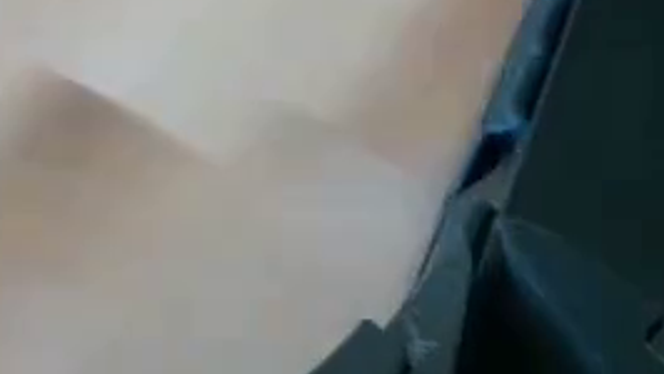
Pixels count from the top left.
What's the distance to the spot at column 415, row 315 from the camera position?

Approximately 7.6 centimetres.

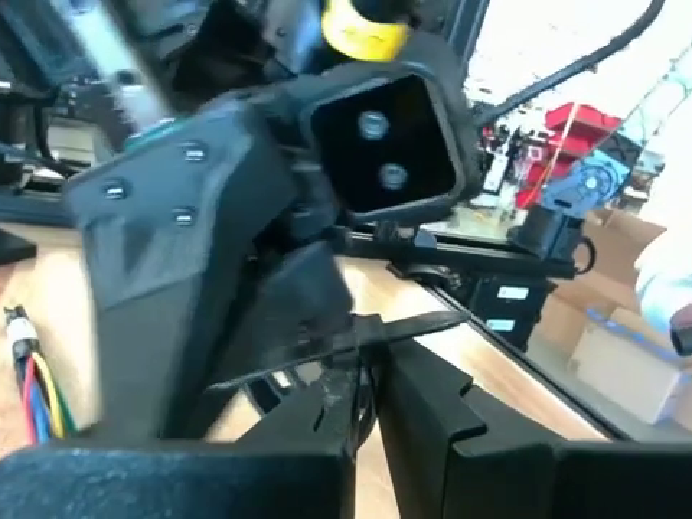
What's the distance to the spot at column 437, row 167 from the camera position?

Approximately 14.8 centimetres.

